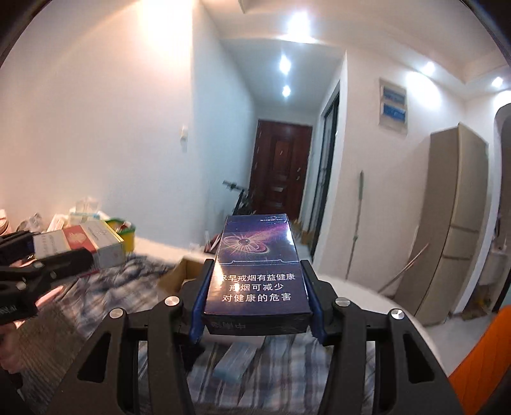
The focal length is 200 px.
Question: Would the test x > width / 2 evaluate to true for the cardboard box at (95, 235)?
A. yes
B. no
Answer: B. no

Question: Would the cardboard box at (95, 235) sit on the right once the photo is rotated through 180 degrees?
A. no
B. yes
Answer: B. yes

